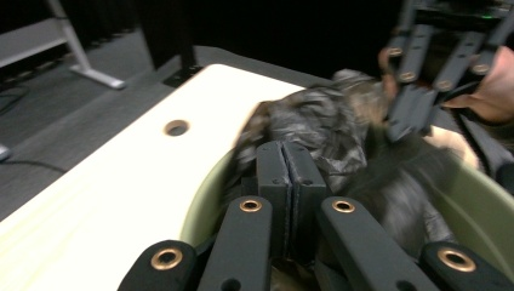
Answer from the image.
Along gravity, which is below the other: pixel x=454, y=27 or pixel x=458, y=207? Pixel x=458, y=207
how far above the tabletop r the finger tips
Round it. 26 centimeters
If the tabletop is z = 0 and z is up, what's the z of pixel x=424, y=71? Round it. 25 centimeters
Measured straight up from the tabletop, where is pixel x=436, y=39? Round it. 27 centimeters
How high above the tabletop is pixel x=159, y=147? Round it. 0 centimeters
